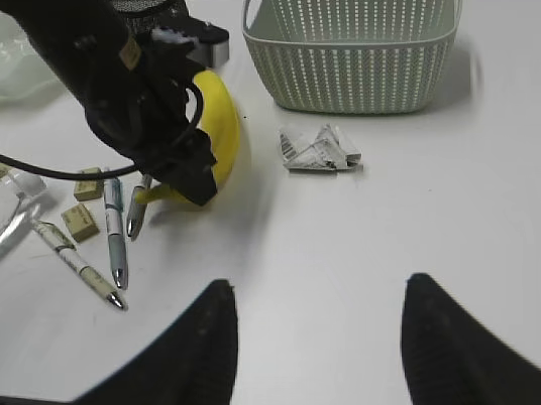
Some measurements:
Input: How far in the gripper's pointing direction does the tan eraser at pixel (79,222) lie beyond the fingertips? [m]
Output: Close to 0.304 meters.
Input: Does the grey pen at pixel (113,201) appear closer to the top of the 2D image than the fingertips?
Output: Yes.
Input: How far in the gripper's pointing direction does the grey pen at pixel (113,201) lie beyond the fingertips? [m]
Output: Close to 0.323 meters.
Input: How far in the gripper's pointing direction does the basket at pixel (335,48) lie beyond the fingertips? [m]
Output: Close to 0.360 meters.
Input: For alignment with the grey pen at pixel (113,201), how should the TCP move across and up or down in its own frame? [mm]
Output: The alignment correction needed for the grey pen at pixel (113,201) in the tool frame is 184 millimeters to the left and 110 millimeters down.
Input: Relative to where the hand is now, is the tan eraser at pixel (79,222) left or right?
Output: Hmm, left.
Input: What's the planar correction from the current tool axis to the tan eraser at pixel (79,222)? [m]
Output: It's 0.209 meters to the left and 0.121 meters down.
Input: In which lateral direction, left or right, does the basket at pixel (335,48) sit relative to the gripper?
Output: Pretty sure it's right.
